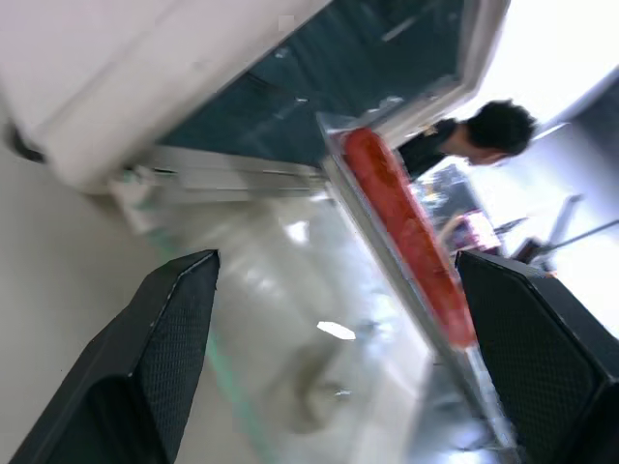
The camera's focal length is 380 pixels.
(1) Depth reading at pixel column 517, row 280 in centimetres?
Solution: Approximately 7.4cm.
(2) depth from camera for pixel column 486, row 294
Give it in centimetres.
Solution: Approximately 8.5cm.
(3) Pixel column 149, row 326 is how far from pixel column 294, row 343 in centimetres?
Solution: Approximately 18.8cm.
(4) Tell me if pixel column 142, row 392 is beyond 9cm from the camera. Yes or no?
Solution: No.
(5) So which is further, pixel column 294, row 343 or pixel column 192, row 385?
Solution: Pixel column 294, row 343.
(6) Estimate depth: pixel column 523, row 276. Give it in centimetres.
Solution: Approximately 7.4cm.
